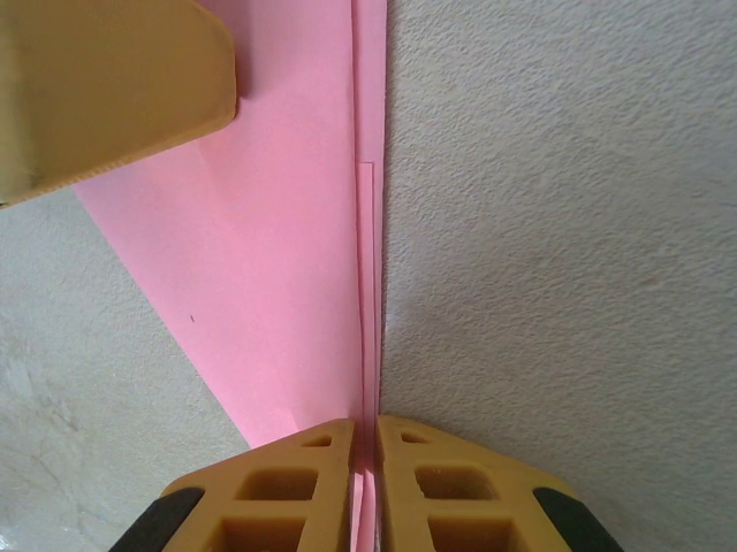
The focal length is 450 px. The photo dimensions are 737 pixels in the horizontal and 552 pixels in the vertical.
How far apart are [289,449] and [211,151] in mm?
59

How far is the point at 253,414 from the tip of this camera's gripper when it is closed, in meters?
0.031

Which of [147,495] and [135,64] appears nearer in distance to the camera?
[135,64]

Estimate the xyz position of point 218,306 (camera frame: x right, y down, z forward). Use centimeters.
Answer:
(-3.4, 0.8, 10.3)

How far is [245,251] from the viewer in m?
0.093

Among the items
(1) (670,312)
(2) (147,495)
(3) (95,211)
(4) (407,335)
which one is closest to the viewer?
(1) (670,312)

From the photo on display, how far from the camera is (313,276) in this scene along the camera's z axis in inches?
3.39

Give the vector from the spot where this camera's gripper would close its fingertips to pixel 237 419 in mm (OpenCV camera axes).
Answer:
(-33, 3, 19)

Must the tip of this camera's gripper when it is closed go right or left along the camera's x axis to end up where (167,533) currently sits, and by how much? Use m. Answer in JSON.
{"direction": "left", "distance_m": 0.025}

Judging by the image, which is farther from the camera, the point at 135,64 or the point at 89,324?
the point at 89,324

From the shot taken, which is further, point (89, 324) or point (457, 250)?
point (89, 324)

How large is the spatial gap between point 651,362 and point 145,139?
8.0 centimetres

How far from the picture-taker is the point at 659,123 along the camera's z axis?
5.7cm

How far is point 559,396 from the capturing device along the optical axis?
2.85 inches

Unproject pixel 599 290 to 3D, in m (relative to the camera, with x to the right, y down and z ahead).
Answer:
(0.034, 0.002, 0.065)

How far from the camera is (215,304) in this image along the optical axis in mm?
104

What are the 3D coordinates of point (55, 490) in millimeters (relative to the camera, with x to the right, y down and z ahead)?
(-129, 91, 188)

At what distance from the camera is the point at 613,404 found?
0.069 metres

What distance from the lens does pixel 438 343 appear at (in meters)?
0.081

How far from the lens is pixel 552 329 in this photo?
0.231ft

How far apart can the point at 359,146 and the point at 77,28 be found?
0.134 ft

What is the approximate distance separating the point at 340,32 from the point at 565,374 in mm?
65

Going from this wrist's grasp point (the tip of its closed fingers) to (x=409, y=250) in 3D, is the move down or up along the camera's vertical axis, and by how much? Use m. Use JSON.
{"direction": "up", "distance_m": 0.038}

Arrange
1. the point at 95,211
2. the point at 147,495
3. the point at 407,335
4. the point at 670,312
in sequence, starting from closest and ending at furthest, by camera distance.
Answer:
the point at 670,312
the point at 407,335
the point at 95,211
the point at 147,495

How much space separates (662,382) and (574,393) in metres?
0.012

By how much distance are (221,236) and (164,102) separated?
3.4 centimetres

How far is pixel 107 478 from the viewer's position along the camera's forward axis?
0.161 m
